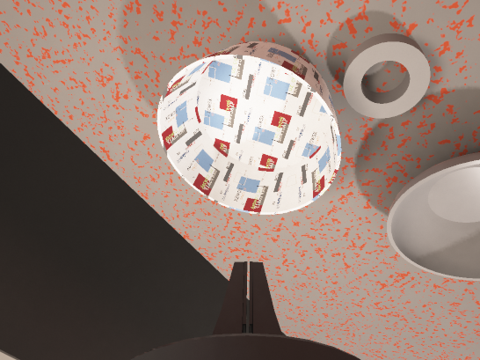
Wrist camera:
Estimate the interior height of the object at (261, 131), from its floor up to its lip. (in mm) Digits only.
54
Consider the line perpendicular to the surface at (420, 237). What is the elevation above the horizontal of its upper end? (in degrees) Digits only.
48
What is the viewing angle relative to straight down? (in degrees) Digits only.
45
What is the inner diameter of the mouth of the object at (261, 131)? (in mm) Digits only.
140
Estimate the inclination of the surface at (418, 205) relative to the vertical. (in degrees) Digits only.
58
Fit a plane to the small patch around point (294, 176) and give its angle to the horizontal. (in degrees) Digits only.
80
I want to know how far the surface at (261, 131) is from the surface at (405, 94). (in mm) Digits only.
124
